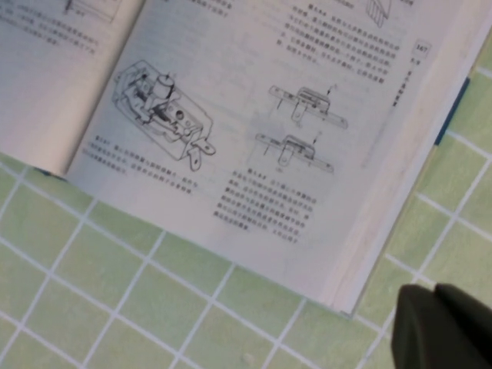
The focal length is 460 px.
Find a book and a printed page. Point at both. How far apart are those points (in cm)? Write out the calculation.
Book: at (267, 130), depth ≈ 27.5 cm
Printed page: at (62, 45), depth ≈ 27.6 cm
Difference across the image ≈ 13.0 cm
Depth difference = 27.6 − 27.5 = 0.1 cm
Total distance = √(difference across the image² + depth difference²) = √(13.0² + 0.1²) = 13.0 cm
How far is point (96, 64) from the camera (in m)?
0.279
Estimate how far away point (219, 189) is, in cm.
27.6
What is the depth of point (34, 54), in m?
0.277
